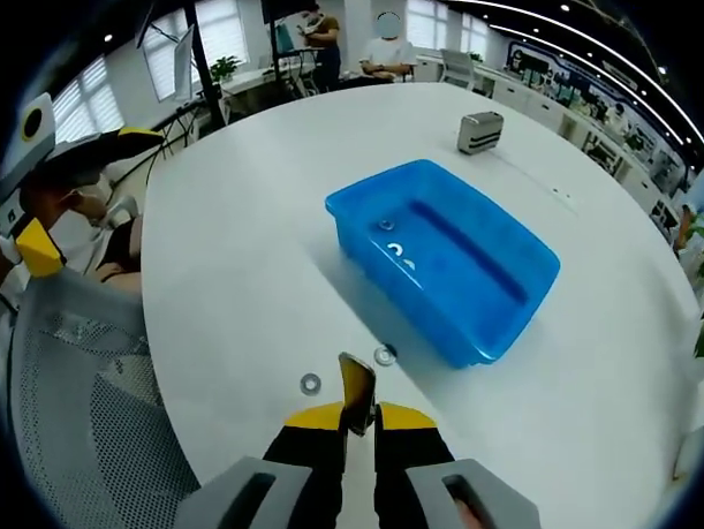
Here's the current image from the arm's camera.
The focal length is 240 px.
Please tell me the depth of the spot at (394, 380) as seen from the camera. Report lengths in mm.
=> 153 millimetres
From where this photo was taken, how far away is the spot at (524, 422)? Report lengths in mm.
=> 121 millimetres
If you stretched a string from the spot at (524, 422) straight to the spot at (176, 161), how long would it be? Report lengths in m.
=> 0.723 metres
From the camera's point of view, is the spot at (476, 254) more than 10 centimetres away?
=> Yes
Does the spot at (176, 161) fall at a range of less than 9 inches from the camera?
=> No
